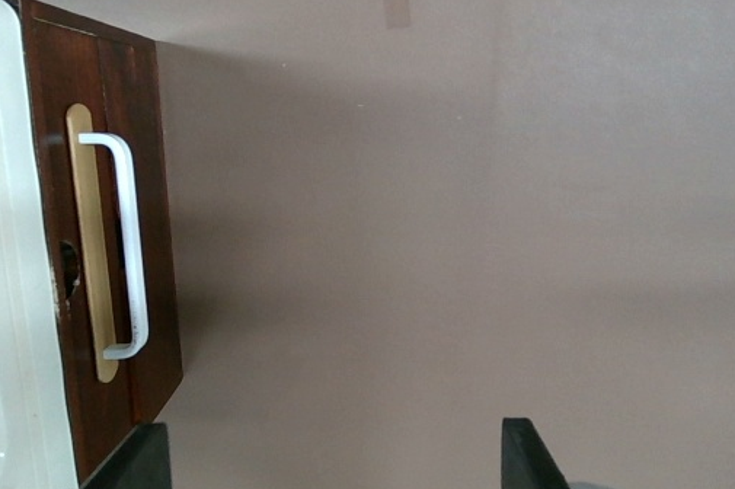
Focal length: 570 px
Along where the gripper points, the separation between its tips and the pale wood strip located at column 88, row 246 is 24.2 centimetres.
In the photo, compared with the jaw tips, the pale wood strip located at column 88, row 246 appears higher.
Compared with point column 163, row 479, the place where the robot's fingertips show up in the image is higher.
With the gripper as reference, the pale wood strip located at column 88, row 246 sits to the left.
